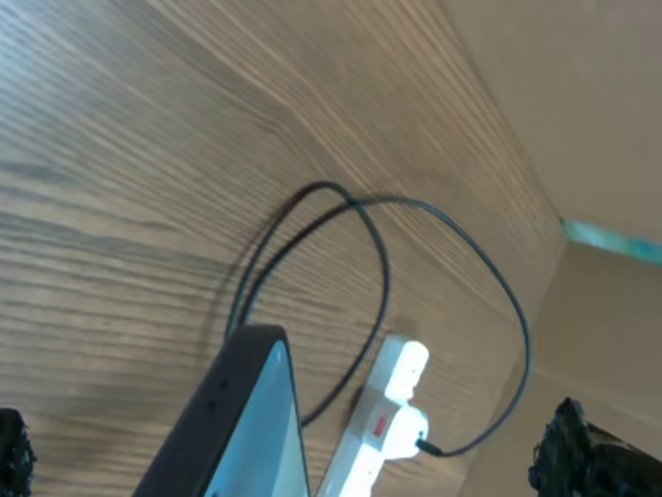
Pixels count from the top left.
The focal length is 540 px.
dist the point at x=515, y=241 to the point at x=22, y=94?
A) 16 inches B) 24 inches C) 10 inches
B) 24 inches
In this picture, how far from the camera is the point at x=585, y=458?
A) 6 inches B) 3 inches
B) 3 inches
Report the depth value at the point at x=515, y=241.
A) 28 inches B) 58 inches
A) 28 inches
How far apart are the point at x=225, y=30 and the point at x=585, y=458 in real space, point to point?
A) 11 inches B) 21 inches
A) 11 inches
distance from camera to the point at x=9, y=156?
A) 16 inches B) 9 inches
B) 9 inches
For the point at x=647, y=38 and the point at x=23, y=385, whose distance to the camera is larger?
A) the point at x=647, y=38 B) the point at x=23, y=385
A) the point at x=647, y=38
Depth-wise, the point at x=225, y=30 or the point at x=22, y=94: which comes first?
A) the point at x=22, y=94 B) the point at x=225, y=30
A) the point at x=22, y=94
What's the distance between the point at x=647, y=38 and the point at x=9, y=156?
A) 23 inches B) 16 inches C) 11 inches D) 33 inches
B) 16 inches
